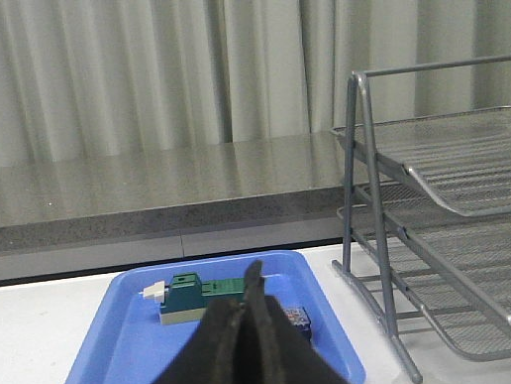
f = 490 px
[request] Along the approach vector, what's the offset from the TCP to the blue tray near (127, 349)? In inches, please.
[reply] About 13.4 inches
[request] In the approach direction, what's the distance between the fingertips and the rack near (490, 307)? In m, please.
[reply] About 0.165 metres
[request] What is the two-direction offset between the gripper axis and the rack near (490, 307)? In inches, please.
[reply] 6.1 inches to the right / 3.3 inches down
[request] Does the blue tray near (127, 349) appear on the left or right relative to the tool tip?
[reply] Left
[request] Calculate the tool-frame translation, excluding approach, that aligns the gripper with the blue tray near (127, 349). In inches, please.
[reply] 4.5 inches to the left / 9.4 inches down
